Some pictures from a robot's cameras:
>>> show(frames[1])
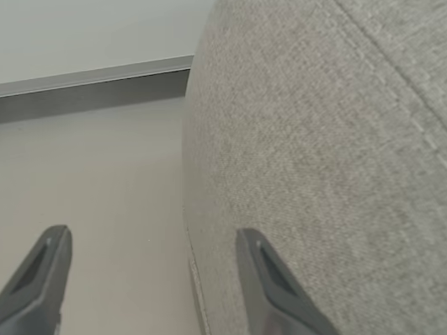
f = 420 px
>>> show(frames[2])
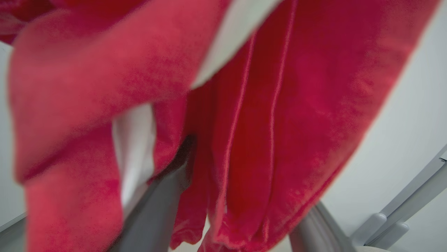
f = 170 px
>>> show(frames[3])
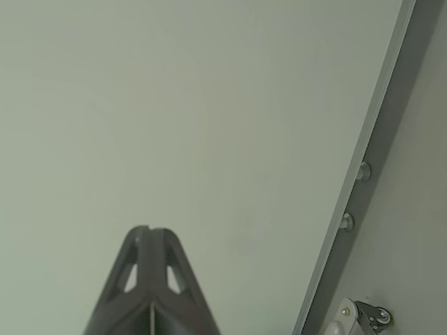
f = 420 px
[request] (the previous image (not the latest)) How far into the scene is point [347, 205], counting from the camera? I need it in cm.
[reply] 54.3 centimeters
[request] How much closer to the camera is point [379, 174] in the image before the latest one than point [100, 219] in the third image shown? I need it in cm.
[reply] 21.1 centimeters
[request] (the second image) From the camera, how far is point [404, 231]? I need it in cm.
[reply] 48.3 centimeters
